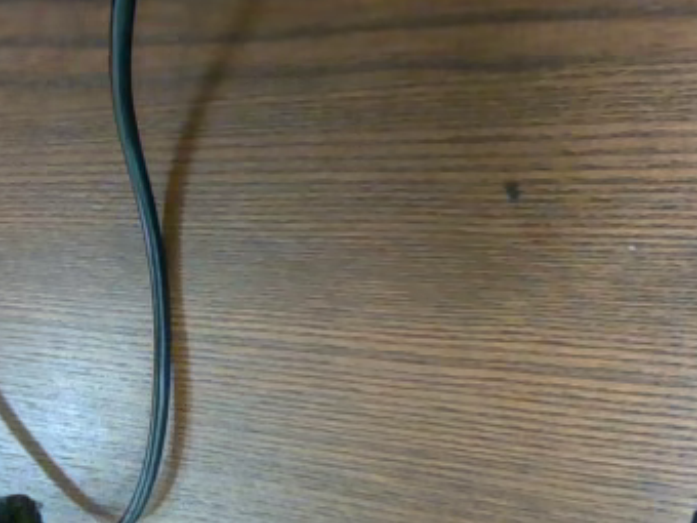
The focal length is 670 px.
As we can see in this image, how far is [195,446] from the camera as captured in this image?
0.20 metres

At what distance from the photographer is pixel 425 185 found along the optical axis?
0.509ft

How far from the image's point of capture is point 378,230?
0.16 m

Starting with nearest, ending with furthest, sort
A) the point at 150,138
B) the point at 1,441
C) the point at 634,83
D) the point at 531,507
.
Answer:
the point at 634,83 < the point at 531,507 < the point at 150,138 < the point at 1,441

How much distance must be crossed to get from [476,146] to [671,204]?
43 millimetres

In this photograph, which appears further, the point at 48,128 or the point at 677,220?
the point at 48,128

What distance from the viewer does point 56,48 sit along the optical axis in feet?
0.61

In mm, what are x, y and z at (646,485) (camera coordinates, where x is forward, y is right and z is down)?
(149, 69, 52)

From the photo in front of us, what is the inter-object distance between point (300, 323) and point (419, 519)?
61 millimetres

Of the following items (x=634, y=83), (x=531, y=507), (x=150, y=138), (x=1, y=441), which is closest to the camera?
(x=634, y=83)

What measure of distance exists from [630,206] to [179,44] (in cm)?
11.6

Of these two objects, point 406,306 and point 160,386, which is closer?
point 406,306

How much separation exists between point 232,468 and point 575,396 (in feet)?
0.33

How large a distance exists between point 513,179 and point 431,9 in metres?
0.04

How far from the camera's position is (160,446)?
20.0 cm

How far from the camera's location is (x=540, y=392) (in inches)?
6.08

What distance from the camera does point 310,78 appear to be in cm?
16.0

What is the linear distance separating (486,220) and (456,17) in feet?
0.15

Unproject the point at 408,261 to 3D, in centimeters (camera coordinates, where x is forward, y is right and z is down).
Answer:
(16.0, 1.5, 0.0)

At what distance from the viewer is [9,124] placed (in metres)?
0.20

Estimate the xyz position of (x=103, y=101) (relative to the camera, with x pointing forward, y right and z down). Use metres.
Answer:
(0.184, -0.066, -0.043)

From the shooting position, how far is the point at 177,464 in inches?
7.90

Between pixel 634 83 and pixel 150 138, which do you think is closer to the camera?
pixel 634 83
